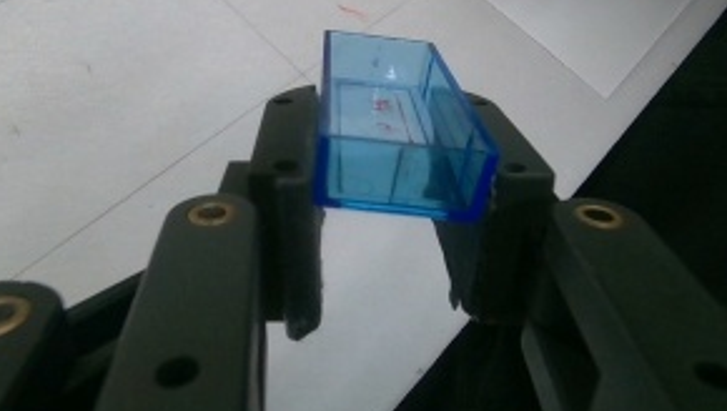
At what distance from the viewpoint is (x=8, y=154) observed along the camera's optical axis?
17.1 cm

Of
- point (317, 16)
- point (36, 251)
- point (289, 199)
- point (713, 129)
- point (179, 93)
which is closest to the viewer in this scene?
point (289, 199)

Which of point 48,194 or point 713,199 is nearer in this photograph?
point 48,194

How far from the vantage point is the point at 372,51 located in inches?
5.65

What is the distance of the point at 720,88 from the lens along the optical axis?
0.283m

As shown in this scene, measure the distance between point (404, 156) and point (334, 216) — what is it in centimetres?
10.3

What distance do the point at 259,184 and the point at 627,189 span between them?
0.206m

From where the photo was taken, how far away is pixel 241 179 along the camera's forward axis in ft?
0.302

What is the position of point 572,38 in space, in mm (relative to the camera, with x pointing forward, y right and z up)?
(259, 99, 79)

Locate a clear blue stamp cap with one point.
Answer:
(402, 129)

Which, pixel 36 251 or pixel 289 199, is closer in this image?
pixel 289 199

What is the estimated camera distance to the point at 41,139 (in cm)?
17.6

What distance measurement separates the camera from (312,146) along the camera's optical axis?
9.7 centimetres

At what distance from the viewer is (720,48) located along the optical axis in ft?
0.996

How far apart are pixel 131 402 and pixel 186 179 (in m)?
0.141

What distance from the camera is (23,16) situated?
192mm

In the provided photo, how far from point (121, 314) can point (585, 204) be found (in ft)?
0.238

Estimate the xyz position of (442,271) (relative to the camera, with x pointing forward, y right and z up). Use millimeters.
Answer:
(195, 28, -23)
